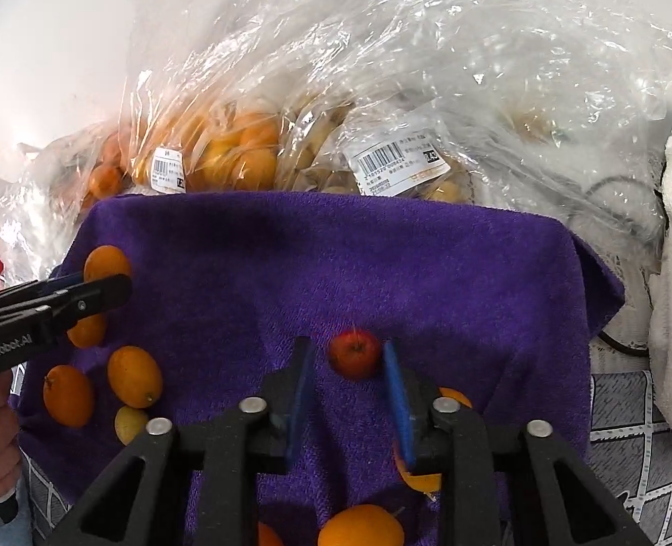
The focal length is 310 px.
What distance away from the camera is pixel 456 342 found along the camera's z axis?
13.1 centimetres

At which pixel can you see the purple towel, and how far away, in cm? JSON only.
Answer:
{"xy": [343, 267], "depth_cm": 15.6}

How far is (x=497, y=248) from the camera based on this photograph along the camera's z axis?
4.82 inches

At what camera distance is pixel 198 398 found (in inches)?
5.58

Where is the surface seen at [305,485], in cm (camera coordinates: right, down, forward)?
(-1.4, 9.3, 11.3)

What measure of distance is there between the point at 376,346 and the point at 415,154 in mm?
99

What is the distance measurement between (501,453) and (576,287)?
0.079 m

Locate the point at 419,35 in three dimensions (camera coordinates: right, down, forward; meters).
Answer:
(0.048, -0.139, 0.139)

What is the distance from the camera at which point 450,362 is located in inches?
5.02

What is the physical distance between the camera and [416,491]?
0.335ft

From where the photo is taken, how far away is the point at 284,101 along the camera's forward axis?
199 mm

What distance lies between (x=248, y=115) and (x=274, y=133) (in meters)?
0.031

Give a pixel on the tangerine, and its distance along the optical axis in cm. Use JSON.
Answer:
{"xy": [106, 263], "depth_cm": 15.7}

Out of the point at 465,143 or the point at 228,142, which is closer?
the point at 465,143

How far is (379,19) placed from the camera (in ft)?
0.468

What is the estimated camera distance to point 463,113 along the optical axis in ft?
0.485

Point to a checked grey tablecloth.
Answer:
(646, 454)

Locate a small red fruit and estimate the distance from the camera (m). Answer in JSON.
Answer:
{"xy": [354, 355], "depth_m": 0.124}

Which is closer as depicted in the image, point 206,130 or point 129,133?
point 206,130

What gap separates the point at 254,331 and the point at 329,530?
0.101 metres

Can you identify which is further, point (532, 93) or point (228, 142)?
point (228, 142)
